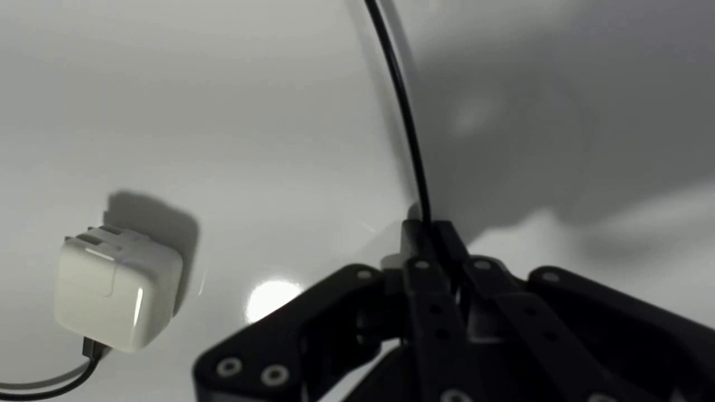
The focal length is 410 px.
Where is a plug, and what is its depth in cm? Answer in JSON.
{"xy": [120, 269], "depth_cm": 17.0}
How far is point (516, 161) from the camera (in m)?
0.17
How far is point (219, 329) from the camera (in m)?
0.21
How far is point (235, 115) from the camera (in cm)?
17.8
